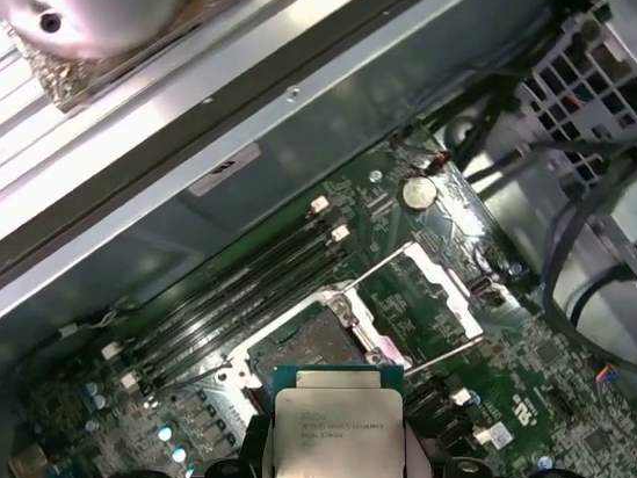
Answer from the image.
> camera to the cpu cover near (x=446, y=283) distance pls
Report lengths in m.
Looks like 0.278 m.
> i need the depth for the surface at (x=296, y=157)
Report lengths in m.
It's 0.218 m away.
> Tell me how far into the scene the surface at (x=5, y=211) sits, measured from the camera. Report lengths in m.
0.310 m from the camera.
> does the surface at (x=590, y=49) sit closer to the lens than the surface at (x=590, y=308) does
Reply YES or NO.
YES
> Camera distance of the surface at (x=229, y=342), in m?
Somewhere near 0.274 m.
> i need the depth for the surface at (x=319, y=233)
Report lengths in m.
Roughly 0.277 m from the viewpoint.
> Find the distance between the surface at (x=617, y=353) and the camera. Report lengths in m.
Depth: 0.285 m.
